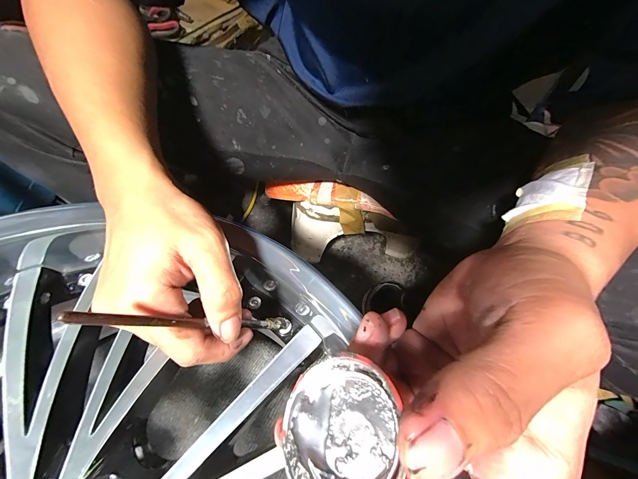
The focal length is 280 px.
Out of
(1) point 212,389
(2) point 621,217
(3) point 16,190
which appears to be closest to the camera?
(2) point 621,217

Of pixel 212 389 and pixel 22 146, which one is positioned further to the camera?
pixel 212 389

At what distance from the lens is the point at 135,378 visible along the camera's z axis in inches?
7.89

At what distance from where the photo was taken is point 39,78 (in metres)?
0.246

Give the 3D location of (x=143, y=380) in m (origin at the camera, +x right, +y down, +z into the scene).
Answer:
(-0.128, 0.102, 0.200)

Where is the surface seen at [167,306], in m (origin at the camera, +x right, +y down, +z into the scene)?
(-0.084, 0.037, 0.153)

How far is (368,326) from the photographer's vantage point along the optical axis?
11.7 cm

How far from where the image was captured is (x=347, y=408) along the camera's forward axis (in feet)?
0.326

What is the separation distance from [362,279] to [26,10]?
2.125 feet

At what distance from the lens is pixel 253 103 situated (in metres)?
0.363

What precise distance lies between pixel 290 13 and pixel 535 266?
16.37 inches

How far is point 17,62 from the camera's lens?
24.0 cm

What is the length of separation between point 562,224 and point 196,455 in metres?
0.259

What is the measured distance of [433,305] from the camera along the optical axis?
0.156m

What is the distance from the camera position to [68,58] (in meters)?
0.204

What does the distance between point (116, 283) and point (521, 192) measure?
0.280 m

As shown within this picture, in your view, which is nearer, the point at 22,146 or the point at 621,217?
the point at 621,217

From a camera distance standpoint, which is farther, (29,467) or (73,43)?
(73,43)

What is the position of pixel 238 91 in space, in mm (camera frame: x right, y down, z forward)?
(-103, -189, 351)

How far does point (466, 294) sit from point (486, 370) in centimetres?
7.4

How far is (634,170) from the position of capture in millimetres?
166

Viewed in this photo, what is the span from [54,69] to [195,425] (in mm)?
411

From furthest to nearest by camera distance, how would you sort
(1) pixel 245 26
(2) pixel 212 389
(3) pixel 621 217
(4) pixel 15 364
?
(1) pixel 245 26, (2) pixel 212 389, (4) pixel 15 364, (3) pixel 621 217
